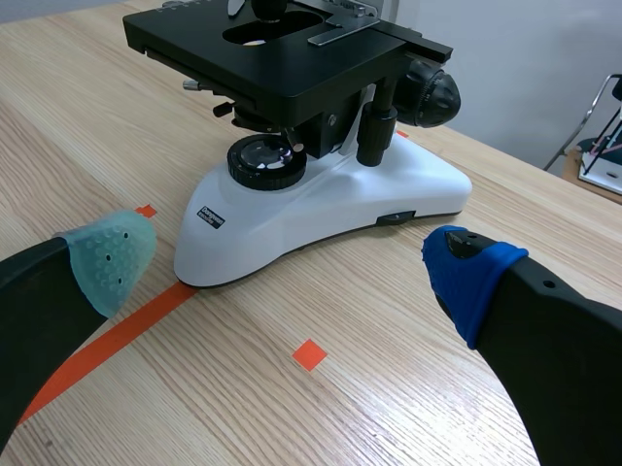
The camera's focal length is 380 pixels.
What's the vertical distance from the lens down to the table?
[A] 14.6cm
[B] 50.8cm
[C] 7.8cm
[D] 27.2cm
[D] 27.2cm
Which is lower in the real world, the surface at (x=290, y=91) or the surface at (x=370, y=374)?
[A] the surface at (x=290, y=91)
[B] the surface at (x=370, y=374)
[B] the surface at (x=370, y=374)
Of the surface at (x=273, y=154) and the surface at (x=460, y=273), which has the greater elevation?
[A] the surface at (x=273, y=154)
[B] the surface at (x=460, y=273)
[B] the surface at (x=460, y=273)
